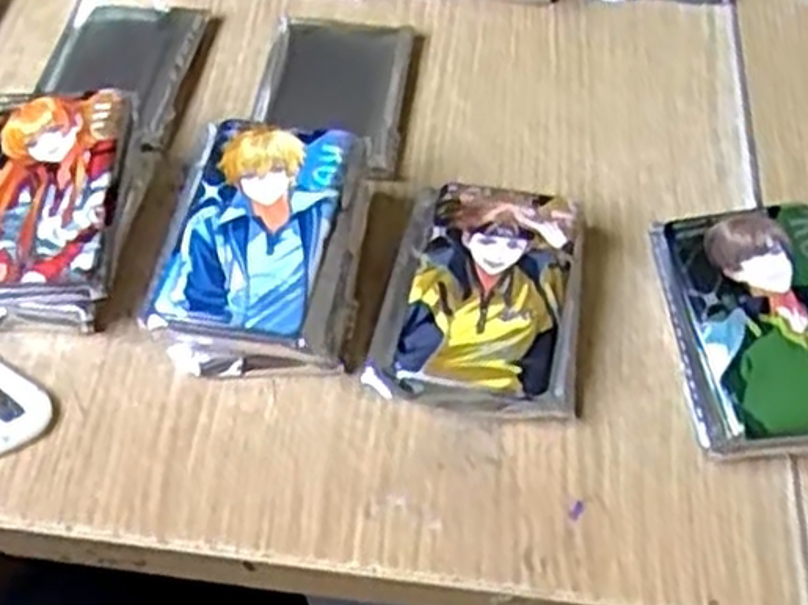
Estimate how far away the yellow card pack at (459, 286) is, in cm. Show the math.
Edges: (472, 185), (472, 412)
True size ≈ 8.3 cm
Size in pixels = 412 - 185 = 227 px
Focal length ≈ 1120 px
Depth = focal length · true size / size in pixels = 1120 · 8.3 / 227 = 41.0 cm
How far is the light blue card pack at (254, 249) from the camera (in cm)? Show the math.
Edges: (237, 120), (237, 375)
True size ≈ 9.4 cm
Size in pixels = 375 - 120 = 255 px
Depth = focal length · true size / size in pixels = 1120 · 9.4 / 255 = 41.3 cm
